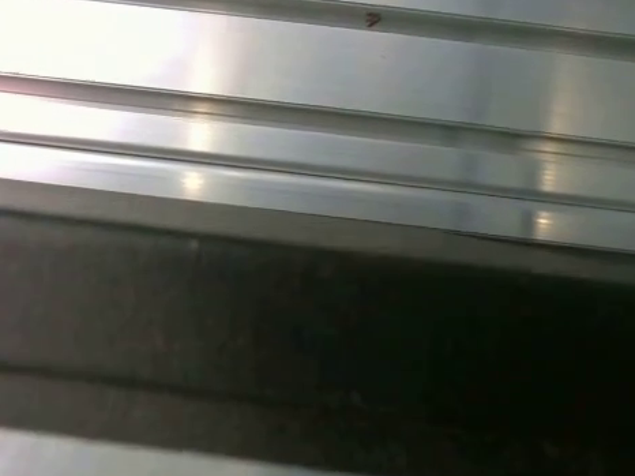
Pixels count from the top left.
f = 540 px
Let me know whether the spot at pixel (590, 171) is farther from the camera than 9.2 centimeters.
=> Yes
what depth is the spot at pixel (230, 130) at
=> 20.5 centimeters
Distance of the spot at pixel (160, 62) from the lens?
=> 20.1 centimeters
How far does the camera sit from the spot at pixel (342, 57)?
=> 20.0 centimeters
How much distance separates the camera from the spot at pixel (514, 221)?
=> 20.6 centimeters
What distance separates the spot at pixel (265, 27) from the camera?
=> 20.0 centimeters
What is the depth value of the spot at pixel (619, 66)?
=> 19.5 centimeters
